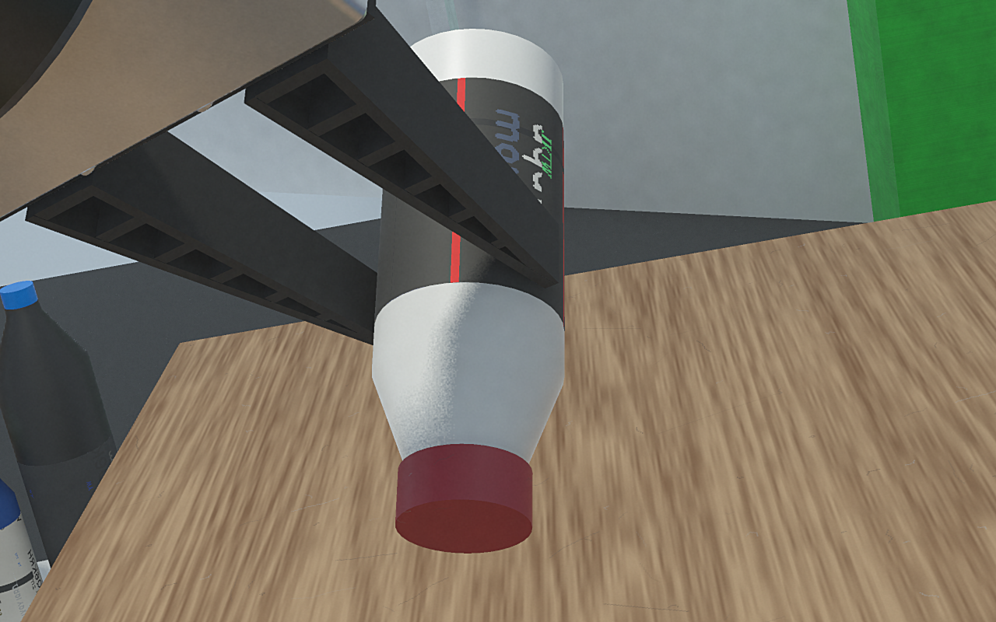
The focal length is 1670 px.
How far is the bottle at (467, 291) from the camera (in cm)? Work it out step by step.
Physical size ~ 4.3 cm
Edge pixels: (377, 291), (564, 291)
Size in pixels = 564 - 377 = 187 px
Depth = focal length * physical size / size in pixels = 1670 * 4.3 / 187 = 38.4 cm
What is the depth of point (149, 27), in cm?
29.0
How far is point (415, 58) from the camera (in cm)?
33.6
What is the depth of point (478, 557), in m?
0.774
